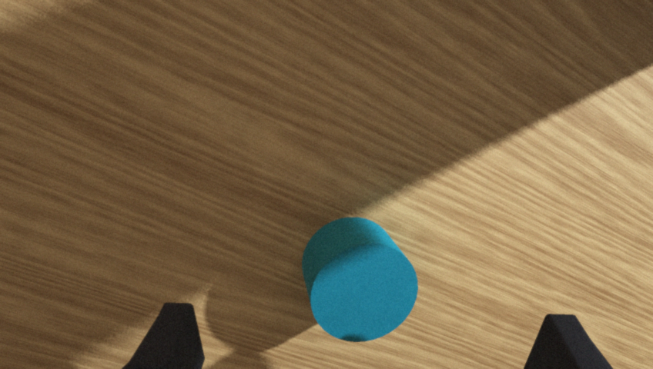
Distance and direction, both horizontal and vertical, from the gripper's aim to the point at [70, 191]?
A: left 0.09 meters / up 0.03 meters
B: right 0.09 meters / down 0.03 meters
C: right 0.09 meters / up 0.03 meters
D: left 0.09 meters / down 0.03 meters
A: left 0.09 meters / up 0.03 meters
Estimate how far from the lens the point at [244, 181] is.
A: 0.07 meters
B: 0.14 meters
B: 0.14 meters
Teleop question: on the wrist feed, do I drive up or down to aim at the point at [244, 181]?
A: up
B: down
A: up
